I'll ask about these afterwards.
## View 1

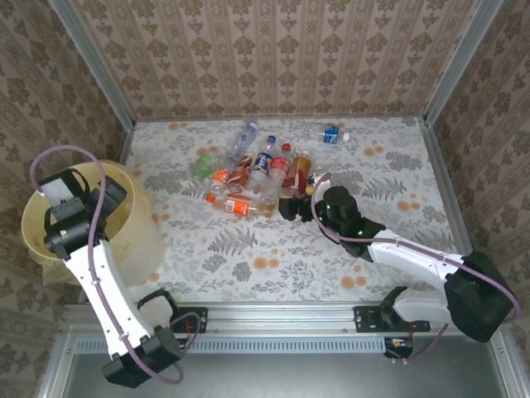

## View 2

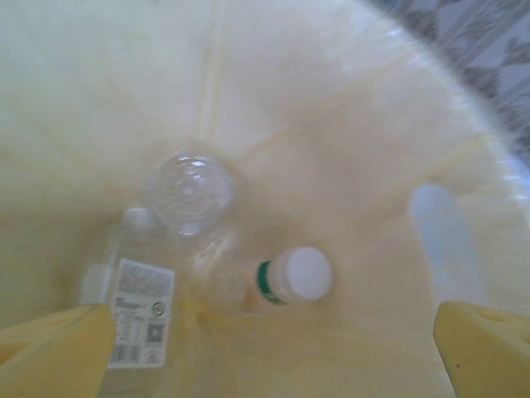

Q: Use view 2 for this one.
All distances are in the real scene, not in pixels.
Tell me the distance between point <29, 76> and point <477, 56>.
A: 62.3 cm.
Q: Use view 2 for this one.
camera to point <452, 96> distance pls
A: 12.4 cm.
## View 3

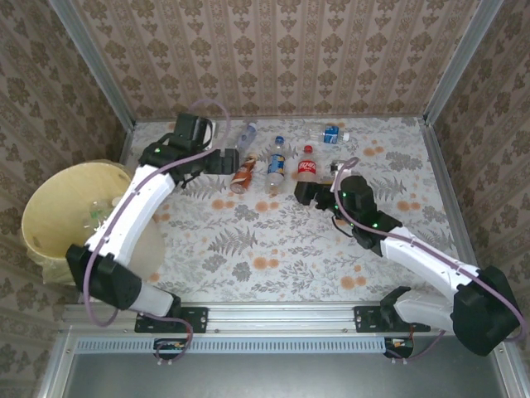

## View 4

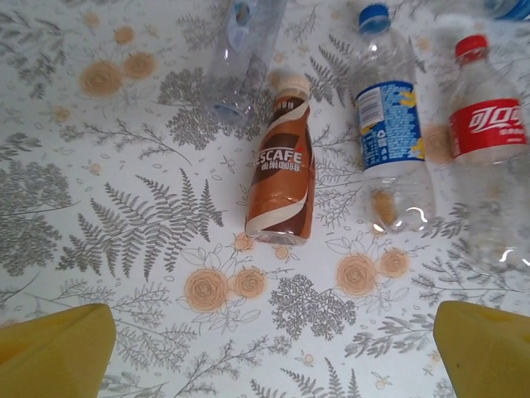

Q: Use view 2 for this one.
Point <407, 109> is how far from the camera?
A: 14.3 cm.
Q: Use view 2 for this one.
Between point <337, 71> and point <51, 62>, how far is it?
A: 13.6 cm.
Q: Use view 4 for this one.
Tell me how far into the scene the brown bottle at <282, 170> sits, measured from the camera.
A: 27.0 cm.
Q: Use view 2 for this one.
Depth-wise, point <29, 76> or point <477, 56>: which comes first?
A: Point <29, 76>.
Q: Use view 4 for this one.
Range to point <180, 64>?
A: 34.0 cm.
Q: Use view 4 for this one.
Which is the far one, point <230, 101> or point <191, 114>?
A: Point <191, 114>.
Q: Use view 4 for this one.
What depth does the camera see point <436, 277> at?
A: 32.8 cm.
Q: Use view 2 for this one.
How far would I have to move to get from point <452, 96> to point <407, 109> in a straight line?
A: 2.1 cm.
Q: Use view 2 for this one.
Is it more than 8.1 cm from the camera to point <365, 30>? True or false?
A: True.
